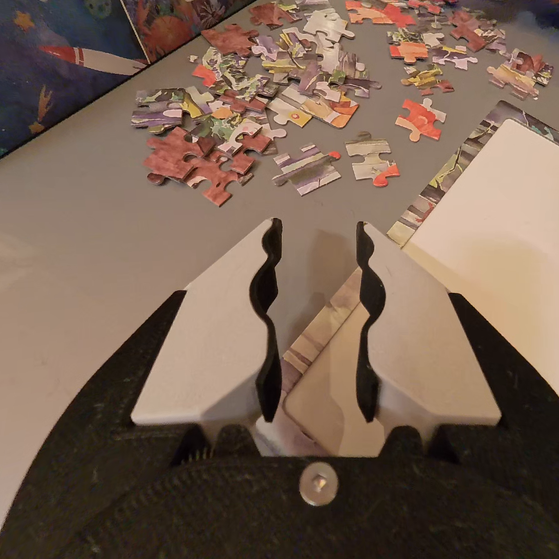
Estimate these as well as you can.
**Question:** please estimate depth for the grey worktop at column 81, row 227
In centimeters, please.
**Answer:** 19

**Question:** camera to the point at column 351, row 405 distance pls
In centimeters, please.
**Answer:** 16

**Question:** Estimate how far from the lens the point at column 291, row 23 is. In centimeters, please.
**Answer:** 27

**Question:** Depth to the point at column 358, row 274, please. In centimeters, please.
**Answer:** 18

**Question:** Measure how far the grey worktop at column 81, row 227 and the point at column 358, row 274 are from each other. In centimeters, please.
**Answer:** 15

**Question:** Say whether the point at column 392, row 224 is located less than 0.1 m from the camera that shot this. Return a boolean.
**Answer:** False

